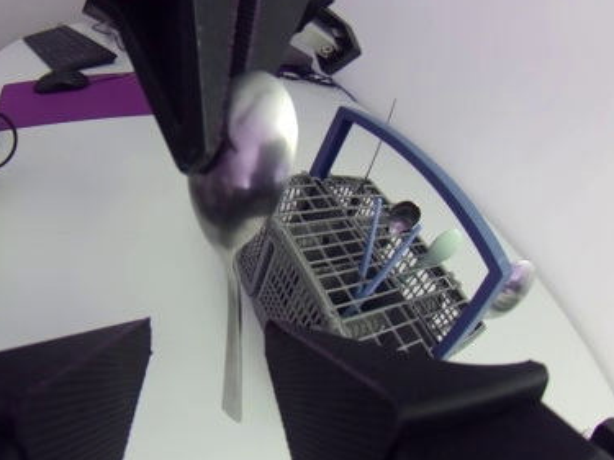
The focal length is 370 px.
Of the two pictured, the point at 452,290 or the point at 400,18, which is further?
the point at 400,18

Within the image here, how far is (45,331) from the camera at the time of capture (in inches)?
10.94

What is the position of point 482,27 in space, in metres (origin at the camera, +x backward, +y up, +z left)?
(-0.660, 0.424, -0.411)

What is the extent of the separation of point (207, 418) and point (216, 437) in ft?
0.066

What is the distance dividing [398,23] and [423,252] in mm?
748

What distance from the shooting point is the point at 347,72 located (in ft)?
3.414

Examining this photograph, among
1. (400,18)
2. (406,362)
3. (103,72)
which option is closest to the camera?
(406,362)

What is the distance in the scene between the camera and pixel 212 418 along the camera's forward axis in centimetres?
28.5

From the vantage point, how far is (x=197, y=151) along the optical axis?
0.071 meters

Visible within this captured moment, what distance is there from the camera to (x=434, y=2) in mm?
736

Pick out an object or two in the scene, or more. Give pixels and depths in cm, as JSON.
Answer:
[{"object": "spoon", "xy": [244, 169], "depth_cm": 7.3}]

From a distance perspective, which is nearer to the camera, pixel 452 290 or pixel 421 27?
pixel 452 290

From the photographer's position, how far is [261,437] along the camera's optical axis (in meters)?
0.287

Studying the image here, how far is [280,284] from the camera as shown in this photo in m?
0.330

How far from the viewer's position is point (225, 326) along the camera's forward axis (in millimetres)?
360

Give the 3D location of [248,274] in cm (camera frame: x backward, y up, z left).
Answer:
(-39.0, -4.7, 6.2)

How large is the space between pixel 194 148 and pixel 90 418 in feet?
0.218

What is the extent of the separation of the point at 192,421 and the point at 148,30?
29.6 centimetres
